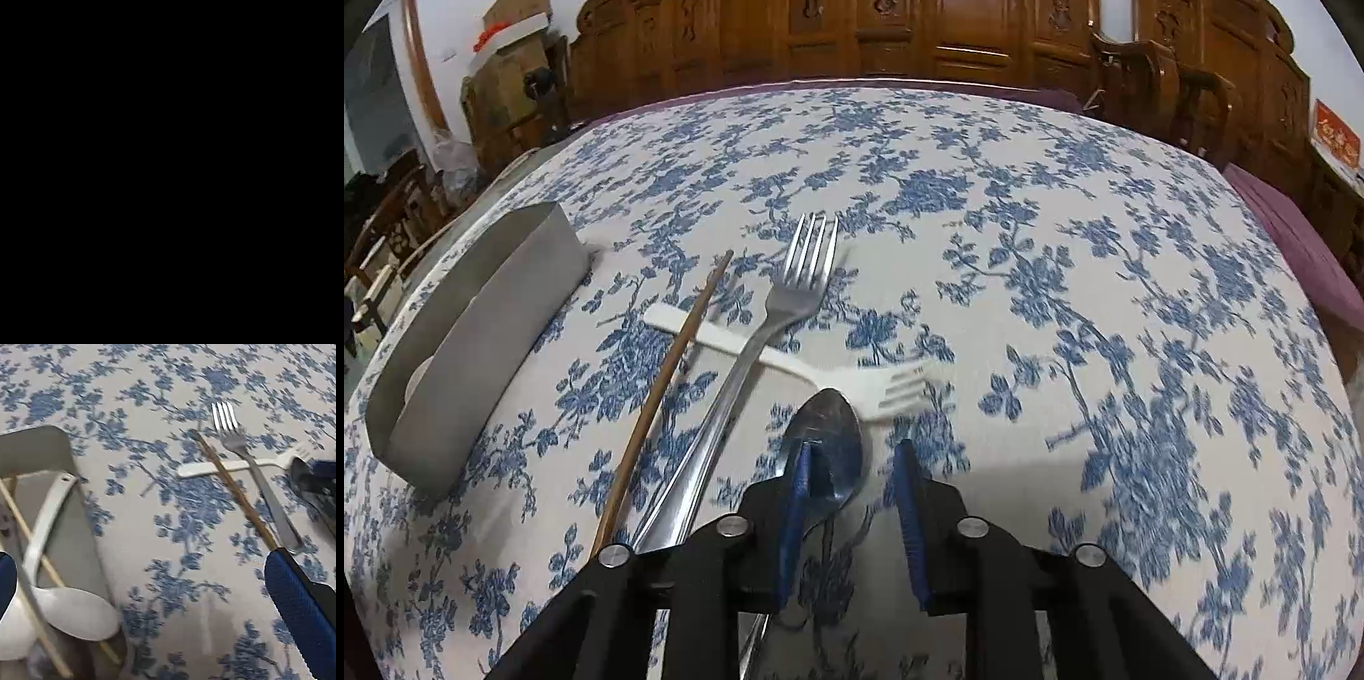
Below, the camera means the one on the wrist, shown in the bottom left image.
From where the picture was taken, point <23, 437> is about 243 millimetres away.
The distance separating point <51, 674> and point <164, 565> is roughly 116 millimetres.
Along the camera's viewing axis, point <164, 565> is 240 millimetres out.
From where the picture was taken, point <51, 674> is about 183 millimetres away.
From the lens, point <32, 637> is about 177 millimetres away.
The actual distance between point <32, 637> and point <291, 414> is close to 359 millimetres.
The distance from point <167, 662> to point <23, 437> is 210 millimetres.
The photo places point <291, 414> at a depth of 360 millimetres.
